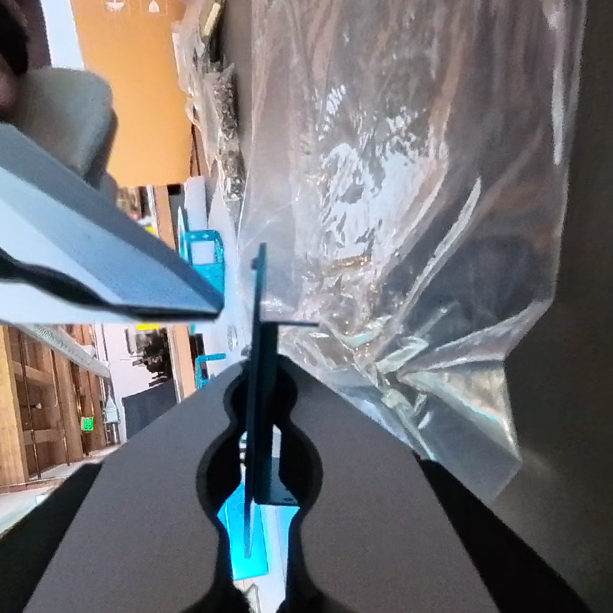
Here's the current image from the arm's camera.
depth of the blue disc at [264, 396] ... 12 centimetres
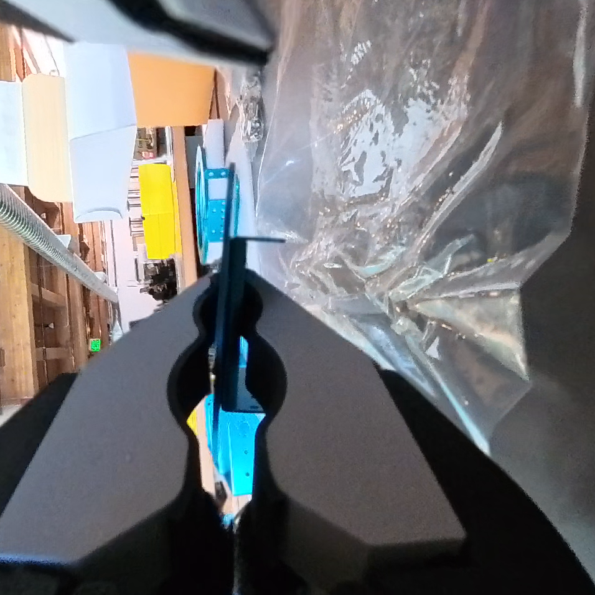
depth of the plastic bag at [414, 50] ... 15 centimetres
